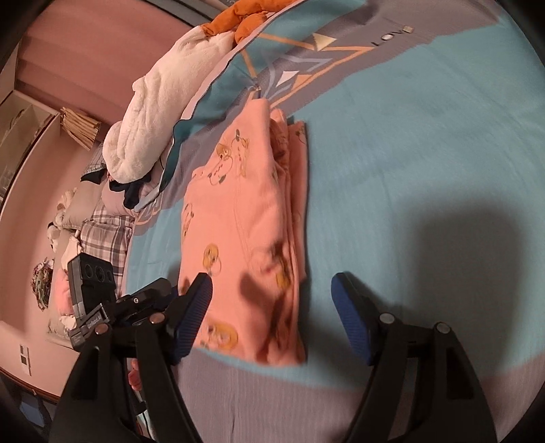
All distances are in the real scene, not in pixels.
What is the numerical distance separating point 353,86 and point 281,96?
114 mm

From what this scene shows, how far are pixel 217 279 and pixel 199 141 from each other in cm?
36.3

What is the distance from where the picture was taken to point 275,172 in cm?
13.5

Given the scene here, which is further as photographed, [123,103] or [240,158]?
[123,103]

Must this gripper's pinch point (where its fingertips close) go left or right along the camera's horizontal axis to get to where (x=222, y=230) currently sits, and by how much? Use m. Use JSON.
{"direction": "left", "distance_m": 0.042}

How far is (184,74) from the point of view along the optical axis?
370 mm

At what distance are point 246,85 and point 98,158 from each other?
139.7 cm

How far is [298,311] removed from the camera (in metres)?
0.123

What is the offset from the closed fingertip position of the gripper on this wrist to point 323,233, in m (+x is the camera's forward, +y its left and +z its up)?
(0.002, -0.030, 0.030)

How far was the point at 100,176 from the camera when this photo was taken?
3.256 ft

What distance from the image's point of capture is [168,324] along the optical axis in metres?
0.069

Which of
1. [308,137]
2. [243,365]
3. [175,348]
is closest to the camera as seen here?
[175,348]

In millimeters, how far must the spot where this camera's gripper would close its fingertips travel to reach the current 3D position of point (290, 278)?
12

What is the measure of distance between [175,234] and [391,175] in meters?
0.336

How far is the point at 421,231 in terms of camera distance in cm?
8.7

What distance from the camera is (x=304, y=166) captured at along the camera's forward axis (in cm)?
15.9

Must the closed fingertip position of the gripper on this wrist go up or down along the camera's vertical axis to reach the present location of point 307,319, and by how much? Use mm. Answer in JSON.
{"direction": "down", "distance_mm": 22}

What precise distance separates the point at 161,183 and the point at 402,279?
0.608 meters

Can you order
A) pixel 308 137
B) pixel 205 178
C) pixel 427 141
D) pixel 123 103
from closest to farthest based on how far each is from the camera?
1. pixel 427 141
2. pixel 308 137
3. pixel 205 178
4. pixel 123 103

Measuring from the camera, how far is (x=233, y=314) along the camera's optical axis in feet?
0.430

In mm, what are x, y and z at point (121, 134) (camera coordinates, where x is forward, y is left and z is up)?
(420, 412, 242)

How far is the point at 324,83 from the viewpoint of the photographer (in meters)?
0.186

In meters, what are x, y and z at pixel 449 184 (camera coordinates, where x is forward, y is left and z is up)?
(0.079, -0.091, 0.020)

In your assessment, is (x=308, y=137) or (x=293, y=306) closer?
(x=293, y=306)

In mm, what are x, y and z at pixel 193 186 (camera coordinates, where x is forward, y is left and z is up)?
(234, 95, 44)

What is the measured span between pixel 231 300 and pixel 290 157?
11.8 centimetres

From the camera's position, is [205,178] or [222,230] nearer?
[222,230]
